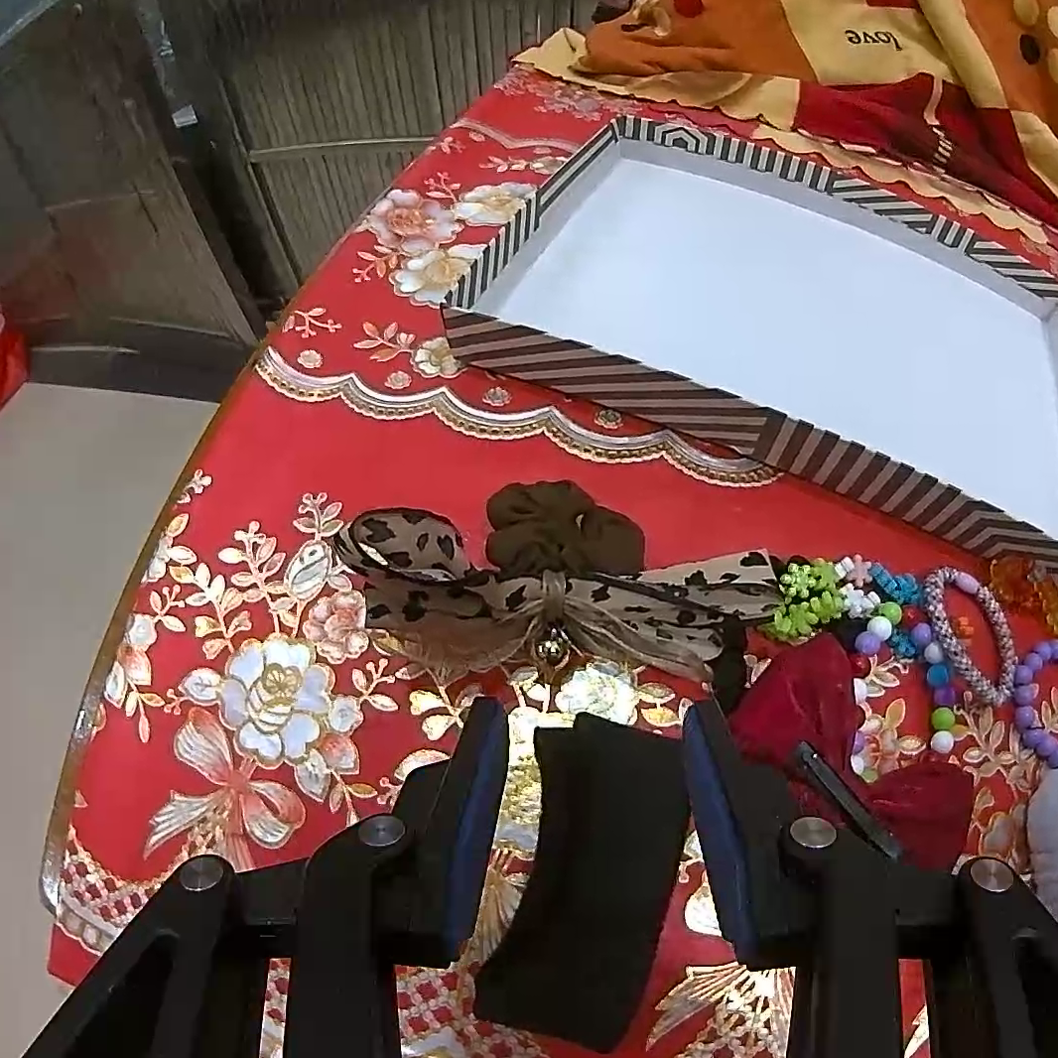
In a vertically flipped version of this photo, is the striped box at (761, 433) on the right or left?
right
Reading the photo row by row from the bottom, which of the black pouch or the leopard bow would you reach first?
the black pouch
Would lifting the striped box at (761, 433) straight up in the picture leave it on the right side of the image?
yes
